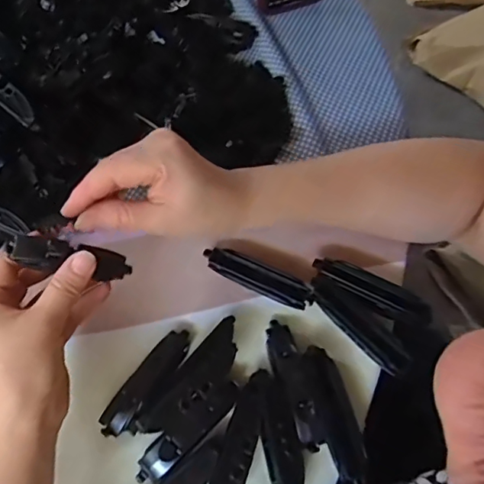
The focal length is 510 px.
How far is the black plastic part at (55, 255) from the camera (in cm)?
33.1
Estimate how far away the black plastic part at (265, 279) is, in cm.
37.3
